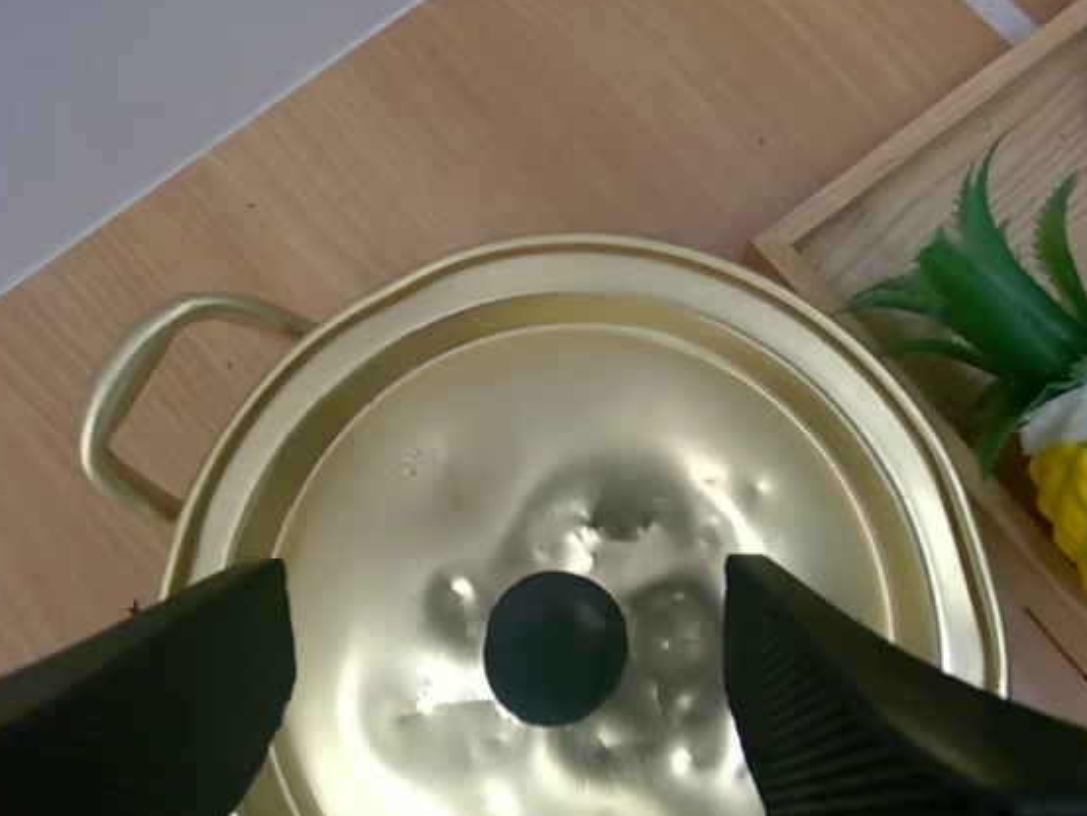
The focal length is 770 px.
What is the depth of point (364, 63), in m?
0.267
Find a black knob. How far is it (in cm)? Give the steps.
Location: (557, 647)
Opposite edges: (556, 571), (556, 726)
Size in pixels = 726 − 571 = 155 px
Physical size ≈ 2.7 cm
Distance = focal length × physical size ÷ size in pixels = 770 × 2.7 ÷ 155 = 13.4 cm
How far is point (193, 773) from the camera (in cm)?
8.9
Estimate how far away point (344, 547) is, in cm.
16.3
